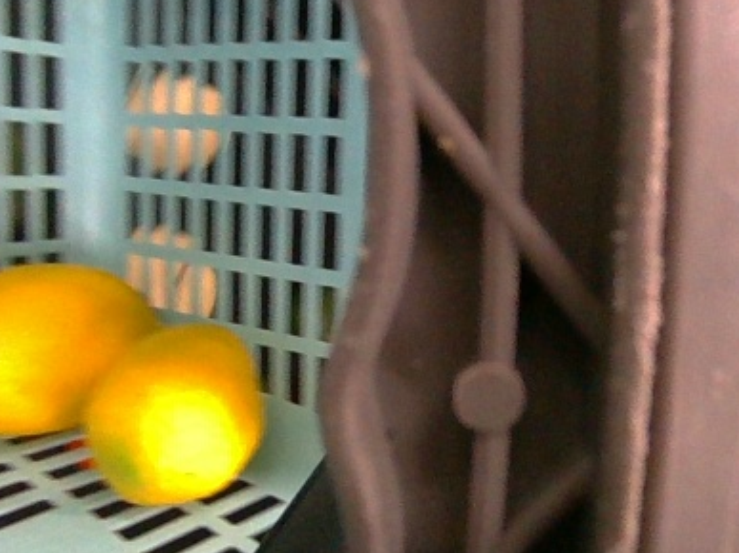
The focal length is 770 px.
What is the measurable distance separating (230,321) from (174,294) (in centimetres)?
3.0

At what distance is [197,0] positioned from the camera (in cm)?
31.2

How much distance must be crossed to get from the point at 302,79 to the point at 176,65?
0.062 m

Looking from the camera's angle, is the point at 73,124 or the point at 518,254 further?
the point at 73,124

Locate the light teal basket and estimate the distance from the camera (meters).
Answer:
(10, 63), 0.323 meters

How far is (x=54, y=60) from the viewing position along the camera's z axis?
332 millimetres

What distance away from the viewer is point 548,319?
73 mm

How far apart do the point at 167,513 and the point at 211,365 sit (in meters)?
0.053

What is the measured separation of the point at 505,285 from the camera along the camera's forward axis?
0.071 meters

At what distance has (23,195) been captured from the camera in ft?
1.095

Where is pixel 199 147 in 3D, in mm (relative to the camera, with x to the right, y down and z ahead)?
(-70, -54, 322)

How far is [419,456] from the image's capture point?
0.239ft

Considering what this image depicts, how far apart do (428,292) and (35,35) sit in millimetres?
309

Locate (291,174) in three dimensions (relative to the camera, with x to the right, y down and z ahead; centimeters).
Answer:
(-3.0, -4.0, 30.0)

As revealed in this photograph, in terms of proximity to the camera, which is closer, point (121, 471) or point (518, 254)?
point (518, 254)

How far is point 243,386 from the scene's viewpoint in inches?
11.07

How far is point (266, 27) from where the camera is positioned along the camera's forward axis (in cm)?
30.0
